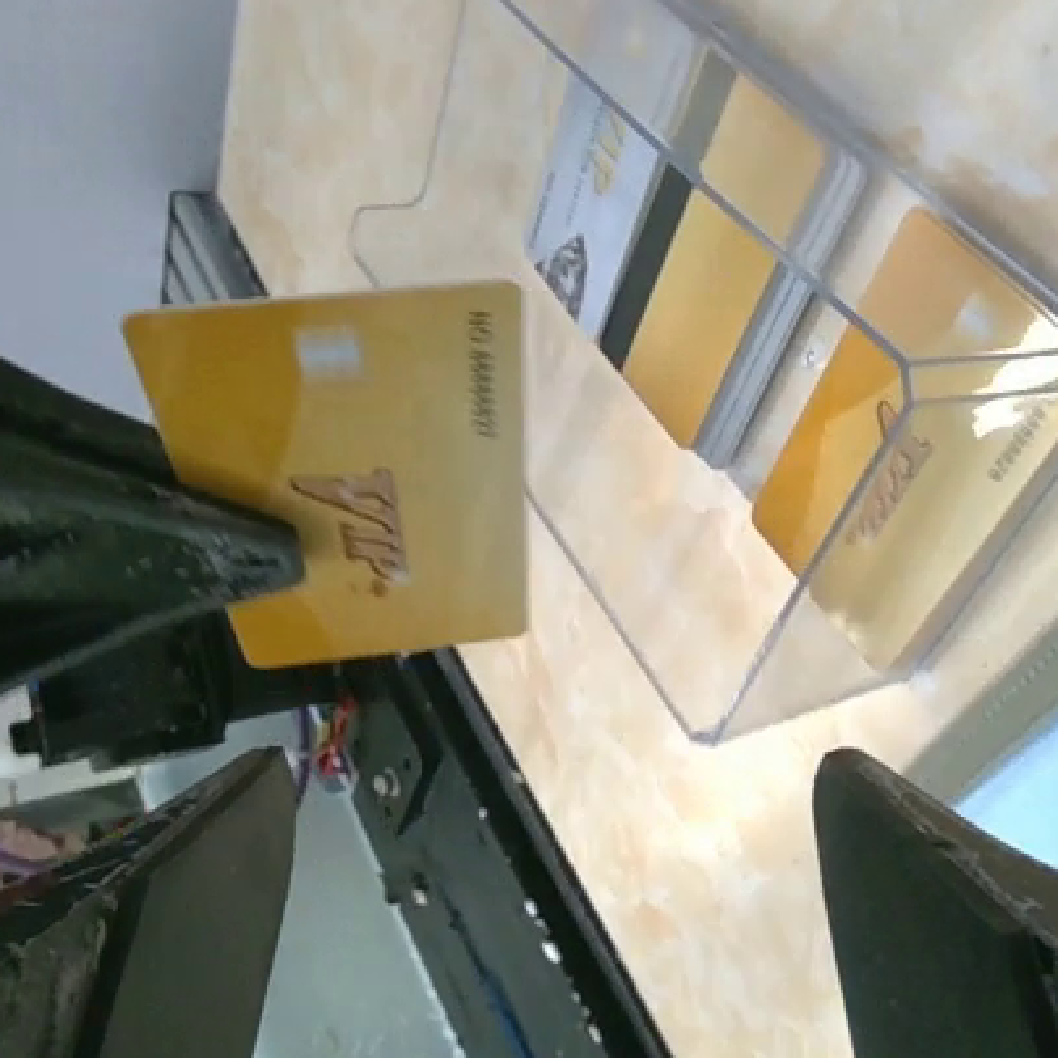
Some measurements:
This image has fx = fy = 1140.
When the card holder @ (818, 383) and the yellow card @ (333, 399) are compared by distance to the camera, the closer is the yellow card.
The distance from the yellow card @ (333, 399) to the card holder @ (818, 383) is 13.8 cm.
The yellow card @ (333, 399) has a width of 5.0 cm.
